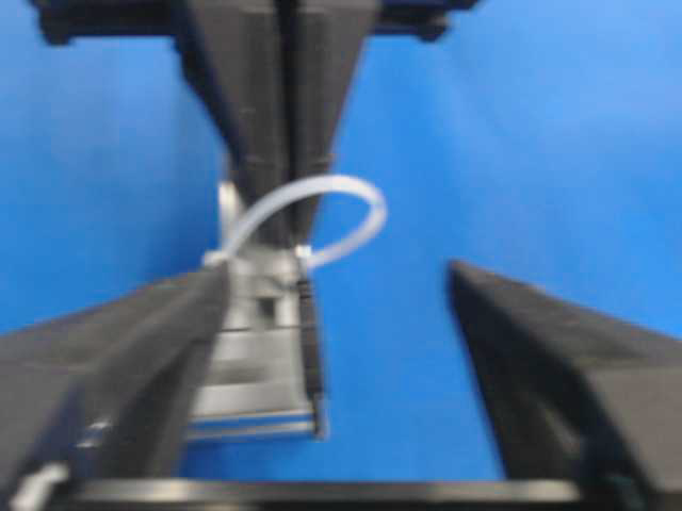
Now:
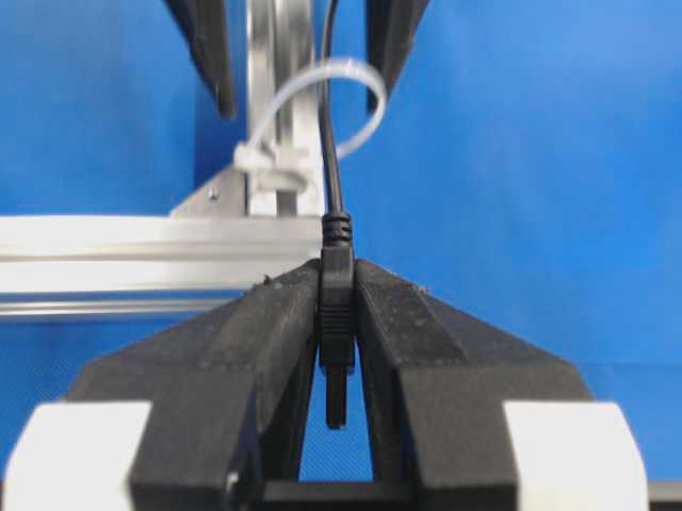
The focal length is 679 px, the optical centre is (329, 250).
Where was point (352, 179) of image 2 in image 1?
[345, 270]
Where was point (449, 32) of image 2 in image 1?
[451, 95]
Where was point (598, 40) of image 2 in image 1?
[617, 97]
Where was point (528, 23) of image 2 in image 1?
[538, 81]
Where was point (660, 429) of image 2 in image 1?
out of view
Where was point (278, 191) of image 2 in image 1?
[259, 298]
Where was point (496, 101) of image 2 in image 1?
[505, 172]
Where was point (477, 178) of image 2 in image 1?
[487, 262]
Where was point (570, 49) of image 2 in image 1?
[586, 108]
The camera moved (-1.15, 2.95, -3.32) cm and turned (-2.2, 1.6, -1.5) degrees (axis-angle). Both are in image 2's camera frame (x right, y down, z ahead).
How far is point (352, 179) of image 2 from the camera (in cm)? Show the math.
Same point in image 1: (345, 270)
Lens distortion: small
With the camera's turn undone = (345, 270) rotated by (2.2, -1.6, 1.5) degrees = (326, 244)
Disparity in y = 244 - 179 = 65 px
Pixels from centre = 244 - 250 = -6 px
Depth = (focal length * move down - pixels from centre * move ahead) / disparity = (679 * 2.95 - (-6) * (-3.32)) / 65 = (2003.05 - 19.92) / 65 = 1983.13 / 65 = 30.5 cm
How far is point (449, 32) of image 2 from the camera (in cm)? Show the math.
Same point in image 1: (451, 95)
Lens distortion: small
With the camera's turn undone = (451, 95) rotated by (2.2, -1.6, 1.5) degrees = (437, 71)
Disparity in y = 71 - 32 = 39 px
Pixels from centre = 71 - 250 = -179 px
Depth = (focal length * move down - pixels from centre * move ahead) / disparity = (679 * 2.95 - (-179) * (-3.32)) / 39 = (2003.05 - 594.28) / 39 = 1408.77 / 39 = 36.1 cm
